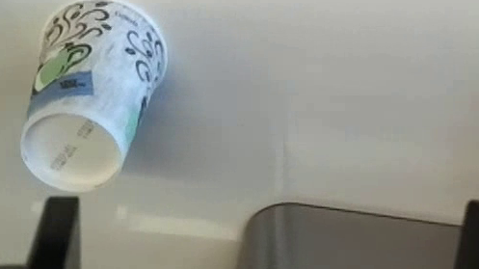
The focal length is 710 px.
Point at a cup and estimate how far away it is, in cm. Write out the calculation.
Location: (99, 67)
Opposite edges: (31, 85), (144, 109)
Size in pixels = √((144 - 31)² + (109 - 85)²) = 116 px
Physical size ≈ 7.0 cm
Depth = focal length · physical size / size in pixels = 710 · 7.0 / 116 = 42.8 cm
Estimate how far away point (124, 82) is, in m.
0.426
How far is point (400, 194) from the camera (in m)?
0.535
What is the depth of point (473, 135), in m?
0.493
